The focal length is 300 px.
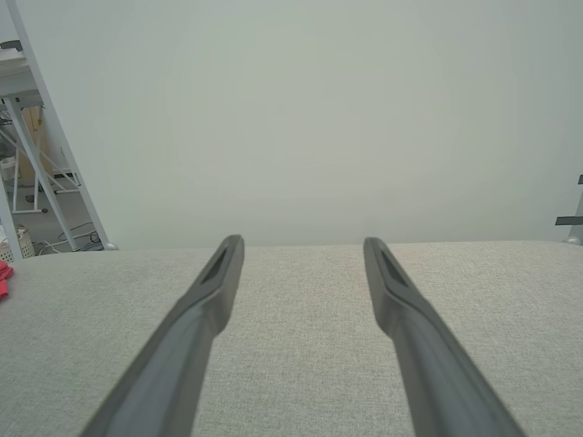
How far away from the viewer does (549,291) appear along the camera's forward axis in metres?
0.328

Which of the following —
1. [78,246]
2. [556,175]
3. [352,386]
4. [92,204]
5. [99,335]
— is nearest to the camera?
[352,386]

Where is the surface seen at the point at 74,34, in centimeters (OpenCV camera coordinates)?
(-46.9, -39.9, 62.5)

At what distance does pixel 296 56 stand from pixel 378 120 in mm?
202

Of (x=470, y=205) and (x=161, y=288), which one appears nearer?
(x=161, y=288)

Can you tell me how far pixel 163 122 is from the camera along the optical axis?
0.675 metres

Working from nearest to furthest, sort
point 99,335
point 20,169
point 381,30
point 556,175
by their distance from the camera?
point 99,335 < point 381,30 < point 556,175 < point 20,169

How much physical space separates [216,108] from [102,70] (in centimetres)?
27.3

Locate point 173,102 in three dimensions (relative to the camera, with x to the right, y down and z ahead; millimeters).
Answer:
(-257, -253, 650)

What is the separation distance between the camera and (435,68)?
0.533 m

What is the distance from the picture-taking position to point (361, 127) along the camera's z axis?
0.602m

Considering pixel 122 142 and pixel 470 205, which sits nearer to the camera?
pixel 470 205

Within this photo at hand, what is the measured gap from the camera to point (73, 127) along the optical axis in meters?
0.724

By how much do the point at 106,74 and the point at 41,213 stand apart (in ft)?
6.501

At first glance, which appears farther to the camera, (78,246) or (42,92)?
(78,246)

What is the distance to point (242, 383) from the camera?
0.852 feet

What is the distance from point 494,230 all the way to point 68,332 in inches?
30.57

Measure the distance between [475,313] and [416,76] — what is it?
0.435 metres

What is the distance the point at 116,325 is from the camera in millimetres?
346

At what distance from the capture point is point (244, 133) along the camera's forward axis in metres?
0.651

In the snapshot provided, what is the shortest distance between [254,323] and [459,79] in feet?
1.794

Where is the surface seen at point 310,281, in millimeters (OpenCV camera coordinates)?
(25, 82, 385)

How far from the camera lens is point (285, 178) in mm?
679
